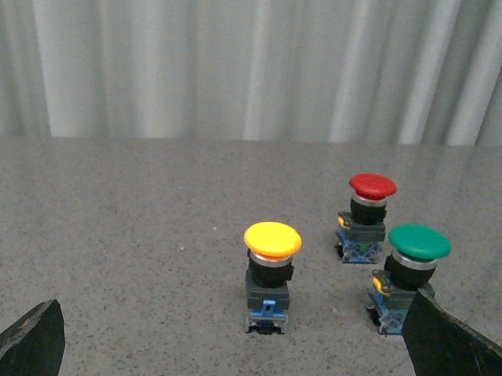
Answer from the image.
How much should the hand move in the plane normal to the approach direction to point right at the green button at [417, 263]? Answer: 14.0 cm right, then 9.4 cm down
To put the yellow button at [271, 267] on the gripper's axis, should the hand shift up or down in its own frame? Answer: down
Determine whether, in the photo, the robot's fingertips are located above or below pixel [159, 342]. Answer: above
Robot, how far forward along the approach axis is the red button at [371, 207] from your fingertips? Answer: 23.4 cm
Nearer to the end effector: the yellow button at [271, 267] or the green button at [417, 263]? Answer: the yellow button
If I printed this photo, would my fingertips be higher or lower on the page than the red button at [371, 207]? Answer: lower
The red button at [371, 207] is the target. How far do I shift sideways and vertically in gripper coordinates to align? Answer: 14.5 cm right, then 10.0 cm down
